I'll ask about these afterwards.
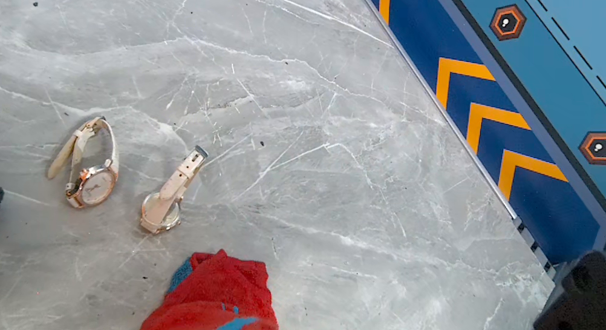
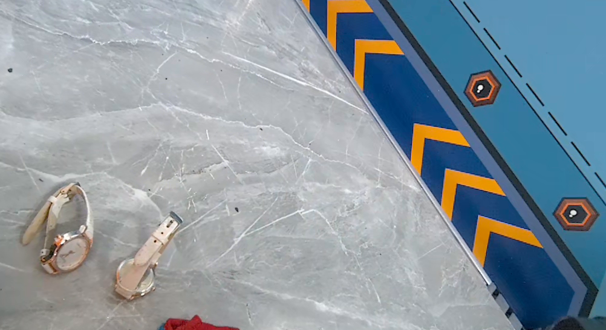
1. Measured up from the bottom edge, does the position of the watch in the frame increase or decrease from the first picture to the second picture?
decrease
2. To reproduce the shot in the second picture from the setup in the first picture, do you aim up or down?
up
